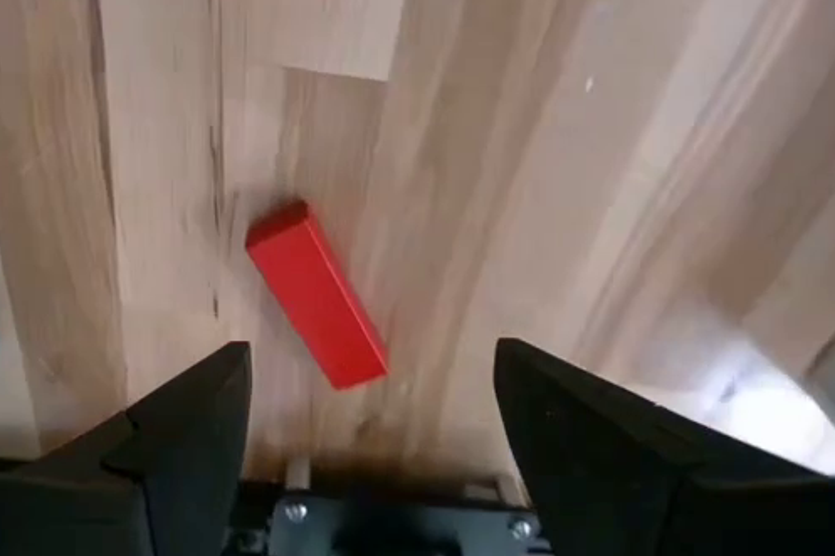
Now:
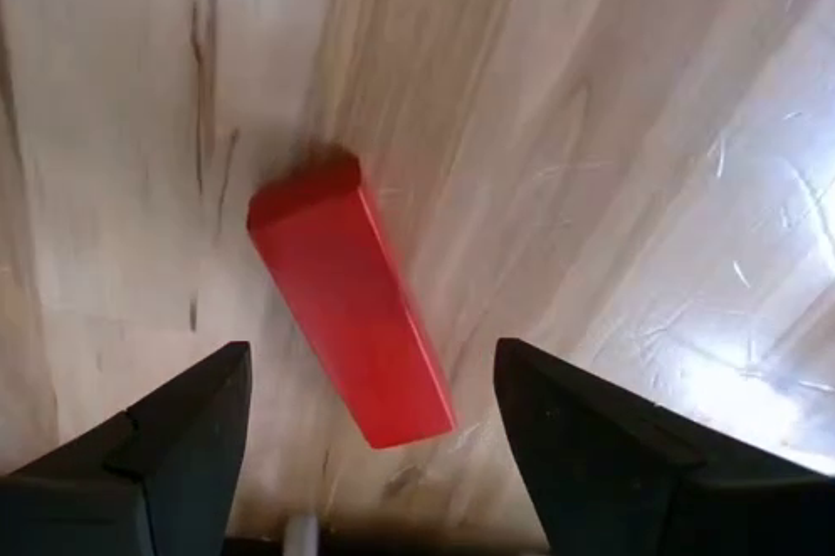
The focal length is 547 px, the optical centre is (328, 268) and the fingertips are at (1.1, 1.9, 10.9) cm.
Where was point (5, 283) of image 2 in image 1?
[99, 292]
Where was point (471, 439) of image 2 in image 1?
[409, 387]
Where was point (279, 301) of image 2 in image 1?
[269, 294]
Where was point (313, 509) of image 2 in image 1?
[306, 452]
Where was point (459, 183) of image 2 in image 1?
[369, 217]
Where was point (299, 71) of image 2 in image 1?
[270, 157]
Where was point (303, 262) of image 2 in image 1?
[279, 266]
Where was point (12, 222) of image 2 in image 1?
[106, 253]
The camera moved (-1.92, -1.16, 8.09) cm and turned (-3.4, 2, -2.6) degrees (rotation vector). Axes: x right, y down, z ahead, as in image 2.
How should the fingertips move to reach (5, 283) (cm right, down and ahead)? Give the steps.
In image 1: (99, 292)
Lens distortion: small
With the camera's turn undone = (99, 292) rotated by (3.4, -2, 2.6) degrees = (76, 249)
Disparity in x = 76 - 5 = 71 px
Pixels from centre = 76 - 328 = -252 px
Depth = (focal length × move right - pixels from centre × move ahead) / disparity = (547 × (-1.92) - (-252) × 8.09) / 71 = (-1050.24 - (-2038.68)) / 71 = 988.44 / 71 = 13.9 cm
Right of the camera = (x - centre x) × depth / focal length = (5 - 328) × 13.9 / 547 = -8.2 cm
Down from the camera = (y - centre y) × depth / focal length = (283 - 268) × 13.9 / 547 = 0.4 cm
From the fingertips = (right, down, depth) - fingertips = (-8.2, 0.4, 13.9) - (1.1, 1.9, 10.9) = (-9.3, -1.5, 3.0) cm
Between the fingers? no
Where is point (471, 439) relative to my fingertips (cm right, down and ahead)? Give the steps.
In image 1: (409, 387)
Lens distortion: small
With the camera's turn undone = (409, 387) rotated by (3.4, -2, 2.6) degrees = (384, 356)
Disparity in x = 384 - 471 = -87 px
Pixels from centre = 384 - 328 = 56 px
Depth = (focal length × move right - pixels from centre × move ahead) / disparity = (547 × (-1.92) - 56 × 8.09) / (-87) = (-1050.24 - 453.04) / (-87) = -1503.28 / (-87) = 17.3 cm
Right of the camera = (x - centre x) × depth / focal length = (471 - 328) × 17.3 / 547 = 4.5 cm
Down from the camera = (y - centre y) × depth / focal length = (439 - 268) × 17.3 / 547 = 5.4 cm
From the fingertips = (right, down, depth) - fingertips = (4.5, 5.4, 17.3) - (1.1, 1.9, 10.9) = (3.4, 3.5, 6.4) cm
Between the fingers? no
